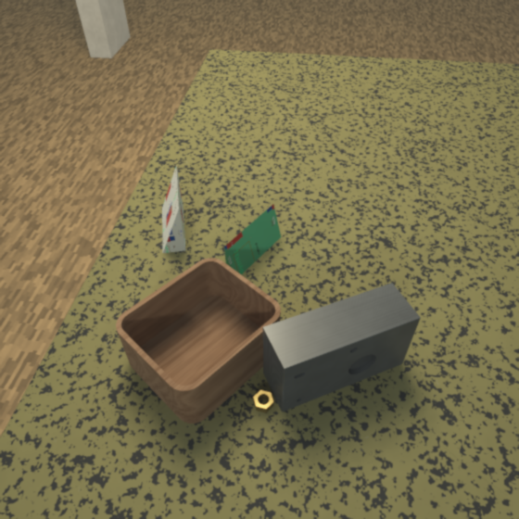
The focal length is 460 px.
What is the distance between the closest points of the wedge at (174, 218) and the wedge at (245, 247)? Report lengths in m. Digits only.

0.08

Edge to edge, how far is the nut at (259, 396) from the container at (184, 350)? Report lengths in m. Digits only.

0.02

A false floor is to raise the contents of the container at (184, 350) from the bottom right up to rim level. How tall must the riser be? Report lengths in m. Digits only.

0.06

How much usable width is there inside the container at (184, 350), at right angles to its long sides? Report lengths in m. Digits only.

0.11

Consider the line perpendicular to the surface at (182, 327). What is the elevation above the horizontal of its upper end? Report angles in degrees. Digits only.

90

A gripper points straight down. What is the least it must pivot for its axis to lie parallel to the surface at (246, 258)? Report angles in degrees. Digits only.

15

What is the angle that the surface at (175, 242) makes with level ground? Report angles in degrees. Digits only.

90

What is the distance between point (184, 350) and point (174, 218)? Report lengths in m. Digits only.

0.19

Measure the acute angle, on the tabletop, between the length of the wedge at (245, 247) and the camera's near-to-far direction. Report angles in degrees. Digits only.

38

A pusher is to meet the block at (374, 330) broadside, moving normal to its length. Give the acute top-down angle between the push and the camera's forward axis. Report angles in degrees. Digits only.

22

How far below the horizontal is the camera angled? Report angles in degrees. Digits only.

46

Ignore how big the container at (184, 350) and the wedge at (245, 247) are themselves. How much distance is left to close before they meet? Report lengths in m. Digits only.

0.03

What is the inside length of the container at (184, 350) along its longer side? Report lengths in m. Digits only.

0.14

